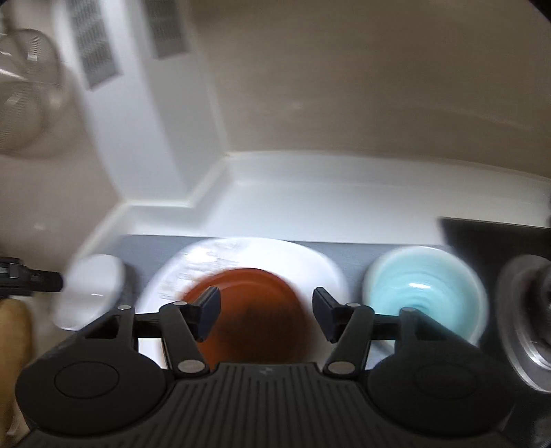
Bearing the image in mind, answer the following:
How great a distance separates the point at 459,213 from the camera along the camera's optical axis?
12.65 inches

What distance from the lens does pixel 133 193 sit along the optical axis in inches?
15.23

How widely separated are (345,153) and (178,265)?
30.2 centimetres

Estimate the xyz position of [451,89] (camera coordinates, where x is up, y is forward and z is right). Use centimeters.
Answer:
(20.8, 26.4, 26.8)

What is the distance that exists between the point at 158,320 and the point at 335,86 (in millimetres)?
372

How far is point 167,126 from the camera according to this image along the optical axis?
11.91 inches

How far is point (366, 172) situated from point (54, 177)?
18.92 inches

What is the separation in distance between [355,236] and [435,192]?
0.601ft

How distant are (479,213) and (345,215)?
234 millimetres

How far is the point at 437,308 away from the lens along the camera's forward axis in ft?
0.720

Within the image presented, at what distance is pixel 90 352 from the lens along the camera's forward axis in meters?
0.053

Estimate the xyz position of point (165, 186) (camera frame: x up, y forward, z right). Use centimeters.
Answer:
(6.7, 36.0, -15.2)

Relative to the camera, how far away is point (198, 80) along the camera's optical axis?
34.0 centimetres

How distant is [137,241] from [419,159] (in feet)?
1.558

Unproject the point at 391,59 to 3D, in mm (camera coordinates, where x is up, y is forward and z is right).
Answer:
(240, 270, 172)

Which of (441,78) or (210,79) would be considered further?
(210,79)

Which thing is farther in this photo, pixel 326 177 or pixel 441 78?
pixel 326 177

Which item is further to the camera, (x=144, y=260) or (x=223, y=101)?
(x=223, y=101)

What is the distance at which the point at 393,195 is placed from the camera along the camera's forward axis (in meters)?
0.377

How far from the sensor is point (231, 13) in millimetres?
277

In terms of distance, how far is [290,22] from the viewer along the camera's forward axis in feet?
0.897
